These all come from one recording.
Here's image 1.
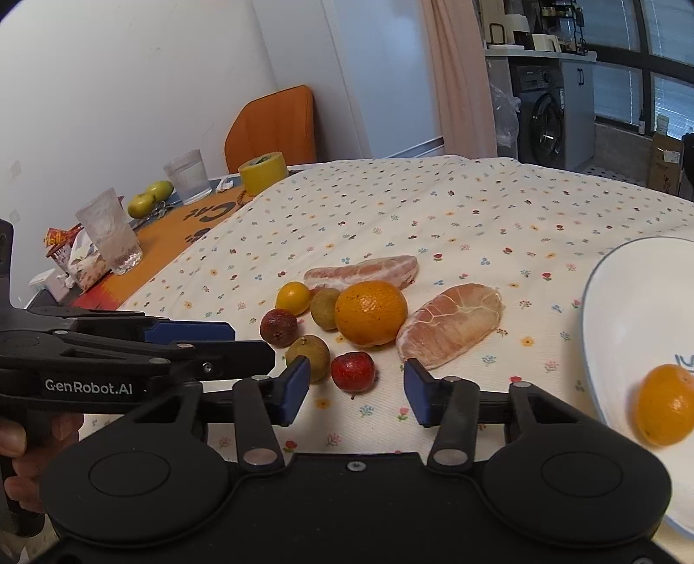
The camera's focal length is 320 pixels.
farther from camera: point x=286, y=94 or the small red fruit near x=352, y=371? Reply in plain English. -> Of point x=286, y=94 and the small red fruit near x=352, y=371, the one with the larger depth is point x=286, y=94.
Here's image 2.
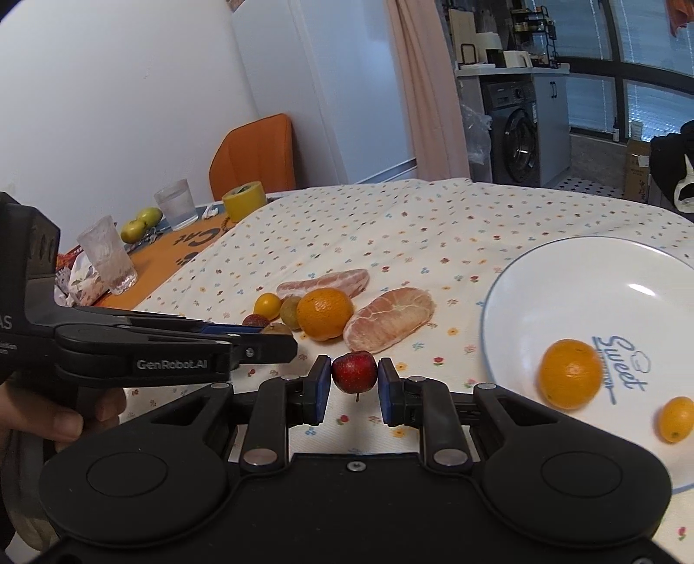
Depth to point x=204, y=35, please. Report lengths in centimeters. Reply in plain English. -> The range from the camera to point x=204, y=35 is 96.4 centimeters.
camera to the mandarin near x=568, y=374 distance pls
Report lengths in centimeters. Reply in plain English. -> Measured from the camera, the mandarin near x=568, y=374 is 13.8 centimeters away.
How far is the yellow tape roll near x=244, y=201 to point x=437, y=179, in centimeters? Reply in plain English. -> Between the yellow tape roll near x=244, y=201 and point x=437, y=179, the distance is 87.9 centimeters.
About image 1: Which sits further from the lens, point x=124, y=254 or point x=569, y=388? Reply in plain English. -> Of point x=569, y=388 and point x=124, y=254, the more remote from the camera is point x=124, y=254.
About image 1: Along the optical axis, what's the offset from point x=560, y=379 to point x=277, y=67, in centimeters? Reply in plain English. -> The camera's distance to point x=277, y=67 is greater than its distance to point x=560, y=379 by 91.3 centimeters.
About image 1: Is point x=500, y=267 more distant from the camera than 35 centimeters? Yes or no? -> no
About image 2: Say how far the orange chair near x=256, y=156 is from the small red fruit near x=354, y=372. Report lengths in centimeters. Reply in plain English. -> In the real scene, the orange chair near x=256, y=156 and the small red fruit near x=354, y=372 are separated by 120.9 centimeters, point to point.
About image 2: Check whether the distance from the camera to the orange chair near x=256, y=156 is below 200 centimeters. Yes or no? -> yes
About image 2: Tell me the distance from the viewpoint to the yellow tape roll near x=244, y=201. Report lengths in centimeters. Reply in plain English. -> The yellow tape roll near x=244, y=201 is at a depth of 54.9 centimeters.
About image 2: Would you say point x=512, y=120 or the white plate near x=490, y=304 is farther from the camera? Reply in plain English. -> Between point x=512, y=120 and the white plate near x=490, y=304, the object deeper in the scene is point x=512, y=120.
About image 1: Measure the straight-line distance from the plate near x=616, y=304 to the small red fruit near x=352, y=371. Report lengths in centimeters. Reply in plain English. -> The distance from the plate near x=616, y=304 to the small red fruit near x=352, y=371 is 16.1 centimeters.
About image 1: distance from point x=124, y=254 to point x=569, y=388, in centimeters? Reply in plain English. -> Straight-line distance, point x=124, y=254 to point x=569, y=388: 56.3 centimeters.
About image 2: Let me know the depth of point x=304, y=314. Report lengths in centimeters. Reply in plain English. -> Point x=304, y=314 lies at roughly 24.1 centimeters from the camera.
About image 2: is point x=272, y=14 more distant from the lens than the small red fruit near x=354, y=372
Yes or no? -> yes
